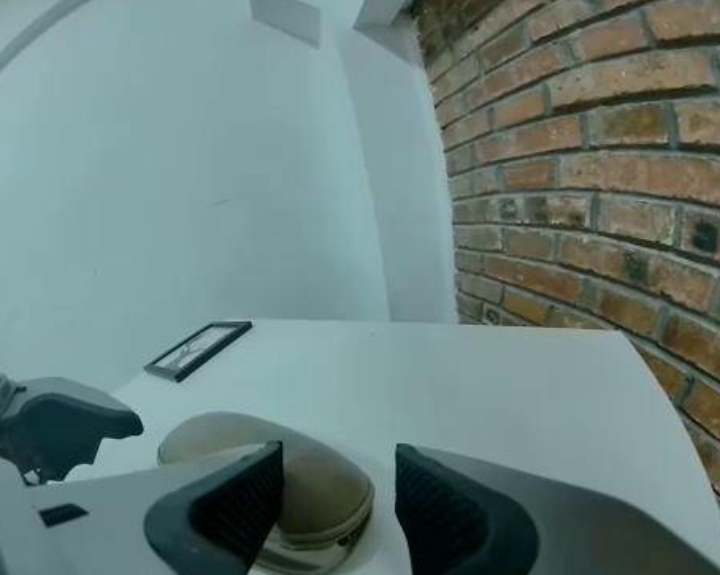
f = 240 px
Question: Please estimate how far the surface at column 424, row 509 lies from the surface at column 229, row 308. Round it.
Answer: 28 inches.

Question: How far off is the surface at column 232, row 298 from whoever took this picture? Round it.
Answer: 25 inches.

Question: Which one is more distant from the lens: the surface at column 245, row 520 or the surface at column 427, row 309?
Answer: The surface at column 427, row 309.

